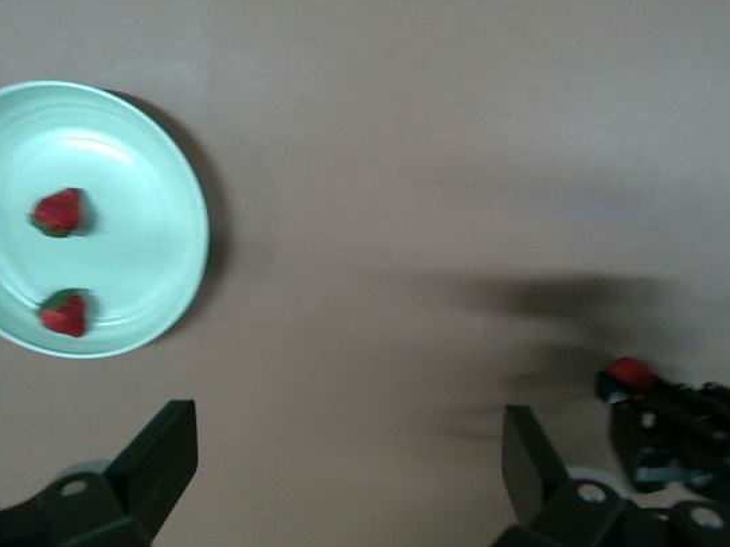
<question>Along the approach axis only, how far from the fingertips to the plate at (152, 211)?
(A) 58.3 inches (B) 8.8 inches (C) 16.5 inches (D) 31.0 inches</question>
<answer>B</answer>
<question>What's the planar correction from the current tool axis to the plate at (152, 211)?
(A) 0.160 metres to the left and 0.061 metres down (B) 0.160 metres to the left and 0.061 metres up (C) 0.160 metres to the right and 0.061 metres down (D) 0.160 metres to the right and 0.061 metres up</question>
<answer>B</answer>
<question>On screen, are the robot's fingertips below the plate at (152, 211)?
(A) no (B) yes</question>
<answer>B</answer>
